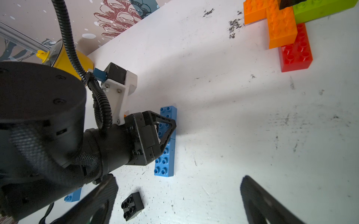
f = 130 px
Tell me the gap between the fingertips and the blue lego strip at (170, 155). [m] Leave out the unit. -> 0.143
